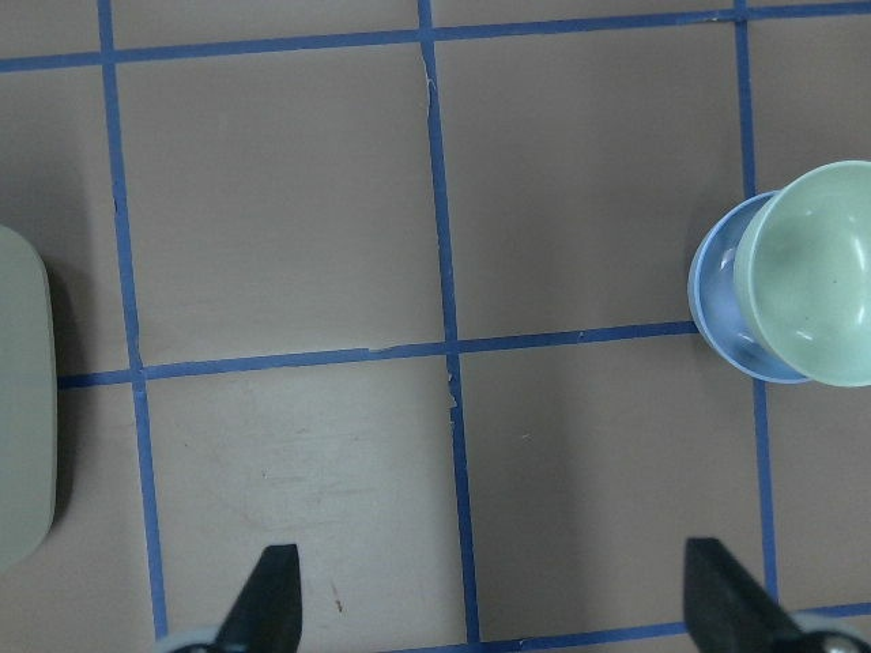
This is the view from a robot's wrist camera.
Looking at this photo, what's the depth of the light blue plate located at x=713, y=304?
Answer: About 45.4 cm.
